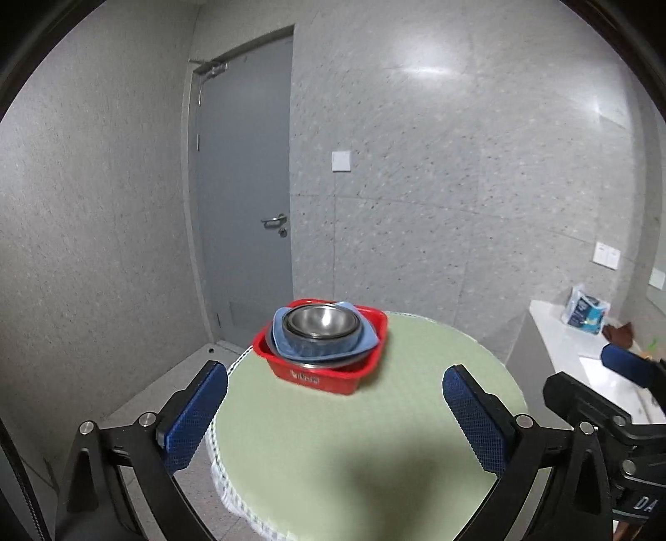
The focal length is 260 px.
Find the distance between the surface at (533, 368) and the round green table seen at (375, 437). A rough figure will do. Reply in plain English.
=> Straight-line distance, the surface at (533, 368) to the round green table seen at (375, 437): 0.81 m.
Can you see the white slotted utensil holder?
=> No
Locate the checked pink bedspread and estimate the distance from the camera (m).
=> I don't see a checked pink bedspread.
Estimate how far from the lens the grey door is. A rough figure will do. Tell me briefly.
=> The depth at the grey door is 1.29 m.
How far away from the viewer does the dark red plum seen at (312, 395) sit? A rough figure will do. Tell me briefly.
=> I can't spot any dark red plum.
